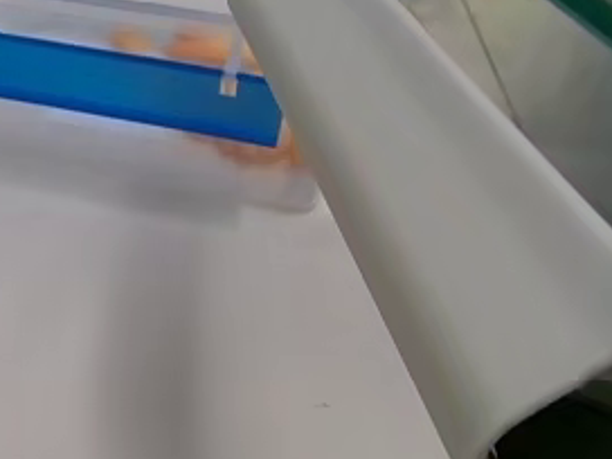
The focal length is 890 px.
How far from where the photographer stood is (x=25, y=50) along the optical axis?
28.0 centimetres

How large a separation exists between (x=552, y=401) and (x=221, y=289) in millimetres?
193

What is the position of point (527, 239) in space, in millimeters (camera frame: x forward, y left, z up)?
(91, -21, -1)

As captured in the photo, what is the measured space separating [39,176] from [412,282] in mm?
238

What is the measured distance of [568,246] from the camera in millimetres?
88

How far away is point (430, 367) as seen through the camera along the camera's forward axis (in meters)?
0.093

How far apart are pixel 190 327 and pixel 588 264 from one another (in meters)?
0.181

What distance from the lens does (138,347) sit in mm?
243

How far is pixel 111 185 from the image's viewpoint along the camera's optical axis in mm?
313

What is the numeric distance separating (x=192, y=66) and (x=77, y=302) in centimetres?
8.2

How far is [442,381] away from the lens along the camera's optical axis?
0.090 meters

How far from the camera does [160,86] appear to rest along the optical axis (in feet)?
0.924

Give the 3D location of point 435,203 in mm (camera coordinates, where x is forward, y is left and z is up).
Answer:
(104, -14, 3)

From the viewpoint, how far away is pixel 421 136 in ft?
0.372

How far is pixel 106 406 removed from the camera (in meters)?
0.221

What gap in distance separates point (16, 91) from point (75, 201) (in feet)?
0.138

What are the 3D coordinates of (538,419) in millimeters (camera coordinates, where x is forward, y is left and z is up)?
(89, -22, -18)

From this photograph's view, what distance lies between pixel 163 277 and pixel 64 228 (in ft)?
0.136
